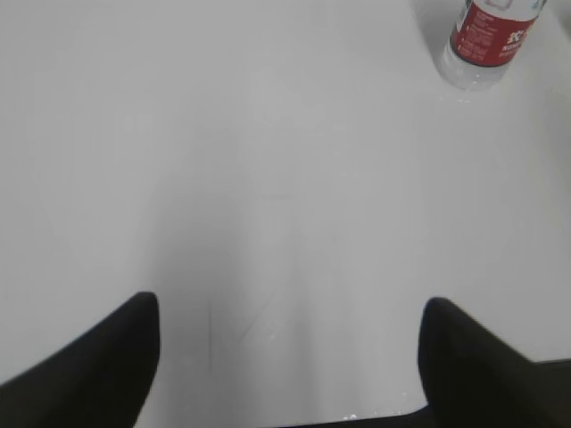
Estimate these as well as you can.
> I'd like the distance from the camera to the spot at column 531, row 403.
0.073 m from the camera.
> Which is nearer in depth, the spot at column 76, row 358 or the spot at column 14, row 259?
The closer one is the spot at column 76, row 358.
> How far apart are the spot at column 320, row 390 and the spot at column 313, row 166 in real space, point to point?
Roughly 0.177 m in a straight line.
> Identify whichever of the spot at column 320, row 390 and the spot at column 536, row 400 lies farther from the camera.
The spot at column 320, row 390, by depth.
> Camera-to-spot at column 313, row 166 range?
I'd estimate 0.377 m.
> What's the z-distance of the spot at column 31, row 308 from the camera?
It's 0.321 m away.
